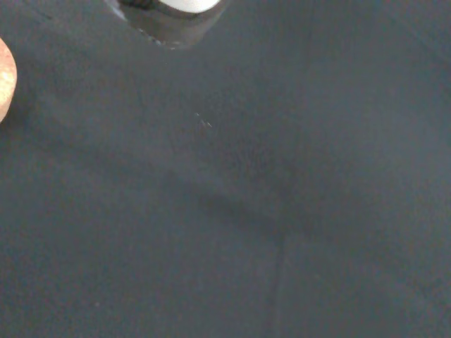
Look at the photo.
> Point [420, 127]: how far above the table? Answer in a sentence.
It's 0.0 centimeters up.
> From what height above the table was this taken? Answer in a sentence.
The camera is at 29.2 centimeters.
